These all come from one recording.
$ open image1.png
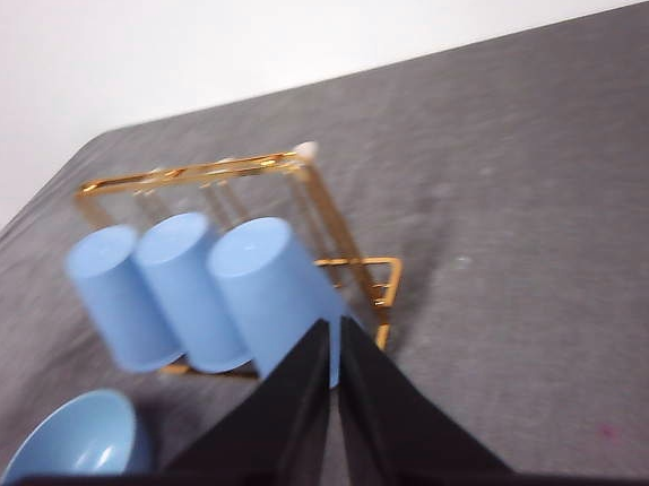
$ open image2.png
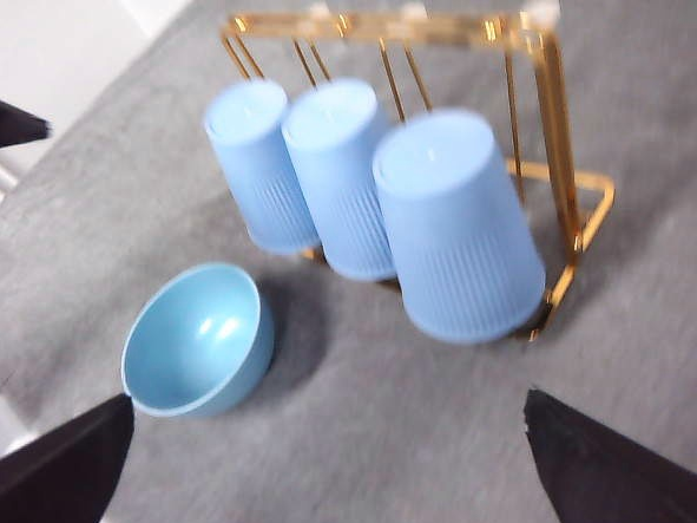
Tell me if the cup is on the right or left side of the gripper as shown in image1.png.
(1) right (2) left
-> 2
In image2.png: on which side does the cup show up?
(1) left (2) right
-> 2
